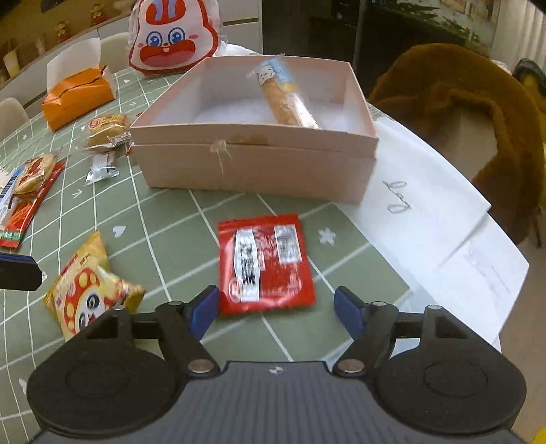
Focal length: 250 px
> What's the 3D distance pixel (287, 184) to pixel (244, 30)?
It comes to 135.4cm.
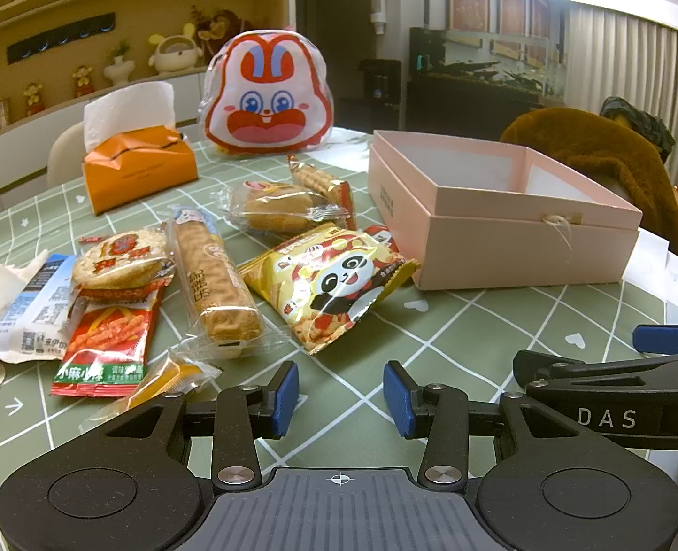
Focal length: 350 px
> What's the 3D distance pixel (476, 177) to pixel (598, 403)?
It comes to 33.5cm.
